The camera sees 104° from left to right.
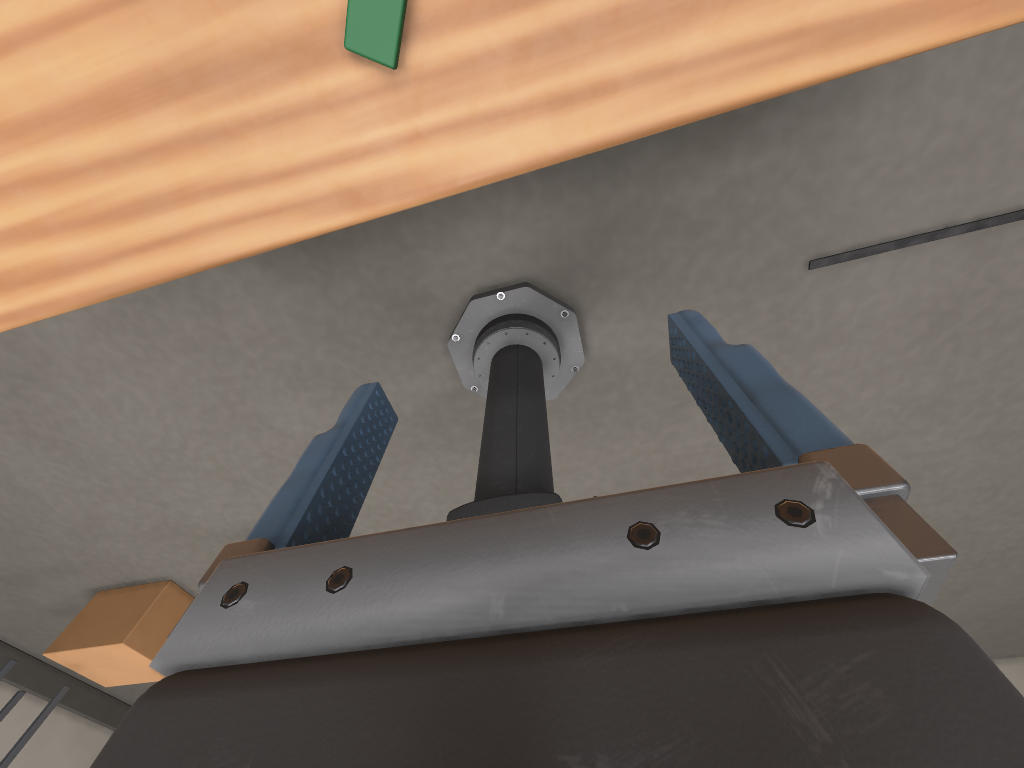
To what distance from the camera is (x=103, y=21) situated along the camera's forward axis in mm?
348

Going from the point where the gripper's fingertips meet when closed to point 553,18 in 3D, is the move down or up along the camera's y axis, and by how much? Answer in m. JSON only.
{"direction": "up", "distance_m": 0.308}

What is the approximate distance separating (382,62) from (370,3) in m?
0.038

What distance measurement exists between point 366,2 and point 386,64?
0.135 feet

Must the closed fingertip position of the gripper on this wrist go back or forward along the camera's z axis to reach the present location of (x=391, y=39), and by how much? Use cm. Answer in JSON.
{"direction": "forward", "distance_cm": 18.7}

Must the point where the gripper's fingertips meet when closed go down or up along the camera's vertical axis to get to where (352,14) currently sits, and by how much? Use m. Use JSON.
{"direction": "up", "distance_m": 0.304}

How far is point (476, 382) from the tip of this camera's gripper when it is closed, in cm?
130.2

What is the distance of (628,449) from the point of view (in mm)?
1676

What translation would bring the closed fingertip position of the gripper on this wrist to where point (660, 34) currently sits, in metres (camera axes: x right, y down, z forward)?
(0.126, -0.299, 0.192)

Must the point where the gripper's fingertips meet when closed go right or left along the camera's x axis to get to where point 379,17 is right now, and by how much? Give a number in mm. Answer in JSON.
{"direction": "left", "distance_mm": 114}

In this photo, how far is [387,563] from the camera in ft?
0.221

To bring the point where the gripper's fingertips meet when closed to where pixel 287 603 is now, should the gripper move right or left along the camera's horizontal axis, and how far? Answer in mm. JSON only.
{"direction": "left", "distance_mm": 41}

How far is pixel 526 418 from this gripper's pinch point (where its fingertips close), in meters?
0.799

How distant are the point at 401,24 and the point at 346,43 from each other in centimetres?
5.0

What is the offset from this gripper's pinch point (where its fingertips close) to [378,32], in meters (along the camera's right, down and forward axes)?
(-0.117, -0.294, 0.185)

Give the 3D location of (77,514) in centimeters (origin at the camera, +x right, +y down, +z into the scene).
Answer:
(-215.1, 64.6, 197.4)

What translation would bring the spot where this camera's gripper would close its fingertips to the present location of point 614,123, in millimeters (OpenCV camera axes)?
(95, -245, 228)

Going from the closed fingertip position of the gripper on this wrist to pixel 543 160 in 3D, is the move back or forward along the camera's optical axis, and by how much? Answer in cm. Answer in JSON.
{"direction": "forward", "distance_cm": 24.7}

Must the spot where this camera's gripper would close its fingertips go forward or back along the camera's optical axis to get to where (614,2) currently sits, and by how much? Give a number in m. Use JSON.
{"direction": "forward", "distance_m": 0.181}

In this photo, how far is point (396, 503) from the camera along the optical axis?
188.8 cm
